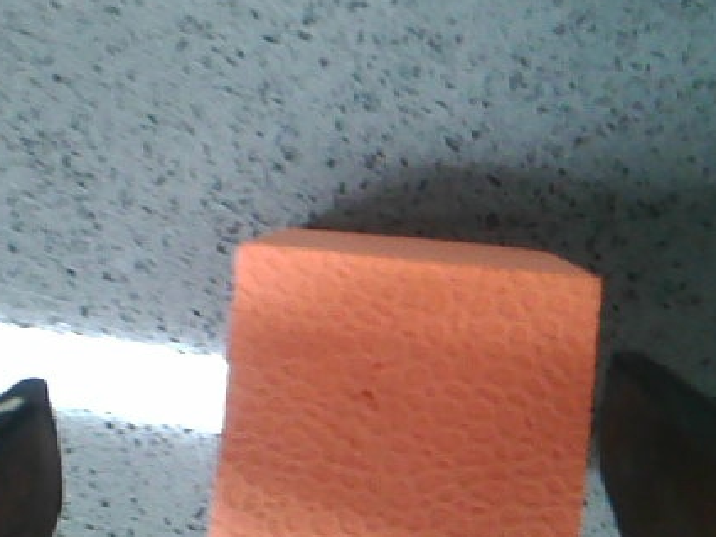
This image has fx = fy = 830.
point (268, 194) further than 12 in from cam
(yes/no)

No.

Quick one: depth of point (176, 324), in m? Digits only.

0.203

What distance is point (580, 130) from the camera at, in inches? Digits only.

7.5

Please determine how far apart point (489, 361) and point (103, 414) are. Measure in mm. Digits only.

111

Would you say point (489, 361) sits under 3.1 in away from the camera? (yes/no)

No.

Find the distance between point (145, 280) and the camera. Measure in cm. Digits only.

20.3

